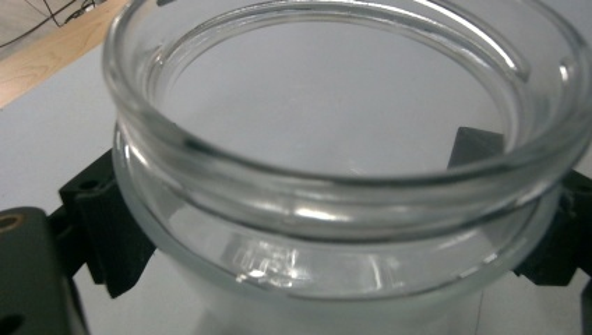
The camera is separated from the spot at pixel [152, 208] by eight centimetres.
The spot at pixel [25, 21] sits one hundred thirty-one centimetres from the camera.
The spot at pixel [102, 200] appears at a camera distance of seven centimetres.
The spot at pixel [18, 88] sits twenty-four centimetres from the camera.
